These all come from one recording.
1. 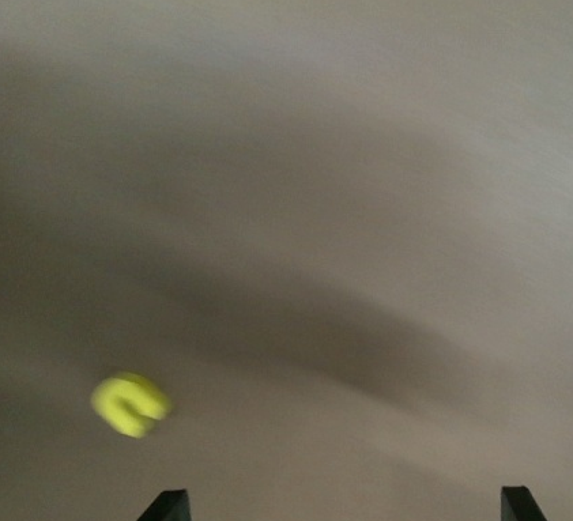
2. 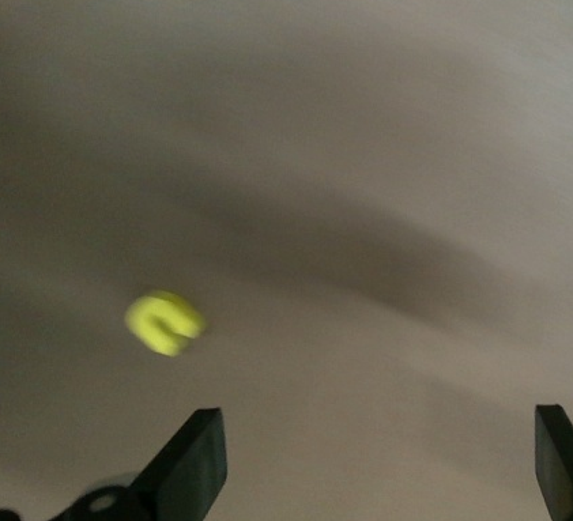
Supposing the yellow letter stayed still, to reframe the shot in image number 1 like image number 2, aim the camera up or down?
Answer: down
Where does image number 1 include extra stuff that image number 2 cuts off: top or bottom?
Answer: top
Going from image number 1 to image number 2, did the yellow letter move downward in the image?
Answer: no
